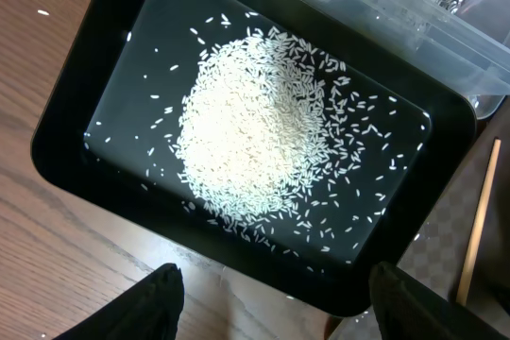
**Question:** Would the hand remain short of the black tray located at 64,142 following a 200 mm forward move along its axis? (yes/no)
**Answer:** No

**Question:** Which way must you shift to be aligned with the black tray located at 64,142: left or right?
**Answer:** Left

